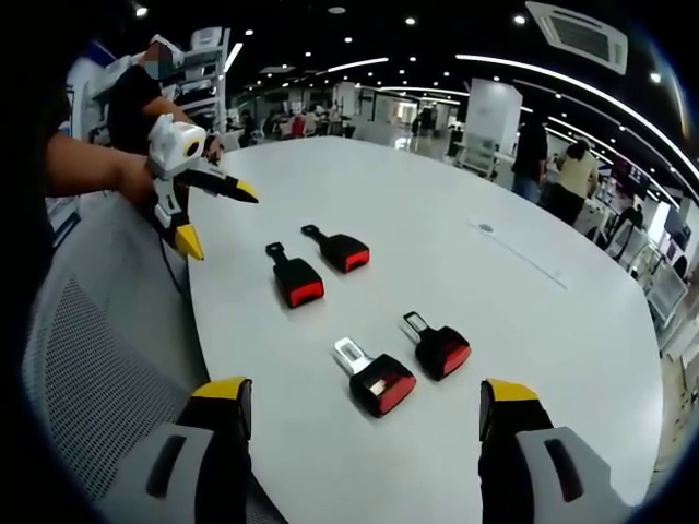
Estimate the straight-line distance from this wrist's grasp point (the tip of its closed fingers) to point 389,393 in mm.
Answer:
84

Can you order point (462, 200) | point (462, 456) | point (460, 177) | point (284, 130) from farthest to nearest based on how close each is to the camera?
point (284, 130) → point (460, 177) → point (462, 200) → point (462, 456)

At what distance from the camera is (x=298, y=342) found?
9.99 inches

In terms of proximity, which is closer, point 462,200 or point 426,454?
point 426,454

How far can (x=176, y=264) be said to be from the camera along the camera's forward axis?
330mm

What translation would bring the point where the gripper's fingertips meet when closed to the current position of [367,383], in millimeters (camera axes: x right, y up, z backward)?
(6, -42, -70)

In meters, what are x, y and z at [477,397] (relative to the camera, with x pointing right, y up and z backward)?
(0.136, -0.143, -0.206)

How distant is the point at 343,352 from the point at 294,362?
0.056 meters

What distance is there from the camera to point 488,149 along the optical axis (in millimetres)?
2565

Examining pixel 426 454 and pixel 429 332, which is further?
pixel 429 332

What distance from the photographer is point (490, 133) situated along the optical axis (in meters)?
3.592

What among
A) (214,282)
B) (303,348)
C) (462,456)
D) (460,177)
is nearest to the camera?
(462,456)

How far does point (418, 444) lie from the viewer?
0.553ft

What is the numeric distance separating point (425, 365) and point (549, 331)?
0.822 feet

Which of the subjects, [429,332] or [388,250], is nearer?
[429,332]

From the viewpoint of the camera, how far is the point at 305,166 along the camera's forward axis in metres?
0.844

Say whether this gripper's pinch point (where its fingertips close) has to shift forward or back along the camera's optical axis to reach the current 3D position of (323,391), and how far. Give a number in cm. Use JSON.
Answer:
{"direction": "forward", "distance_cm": 8.5}

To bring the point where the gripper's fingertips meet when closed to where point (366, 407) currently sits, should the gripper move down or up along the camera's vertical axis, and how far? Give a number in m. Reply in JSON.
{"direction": "down", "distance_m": 0.071}

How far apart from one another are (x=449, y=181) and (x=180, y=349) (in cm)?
98.0

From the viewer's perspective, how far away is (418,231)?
1.551ft

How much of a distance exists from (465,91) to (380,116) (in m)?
2.427

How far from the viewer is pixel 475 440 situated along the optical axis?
0.166 meters

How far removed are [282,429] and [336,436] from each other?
0.052 m

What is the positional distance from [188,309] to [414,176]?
0.840 meters

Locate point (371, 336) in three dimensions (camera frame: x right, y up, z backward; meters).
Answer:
(0.018, -0.079, -0.268)

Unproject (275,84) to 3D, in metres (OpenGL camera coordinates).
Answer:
(-2.267, 5.240, -4.666)

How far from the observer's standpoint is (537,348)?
25.2cm
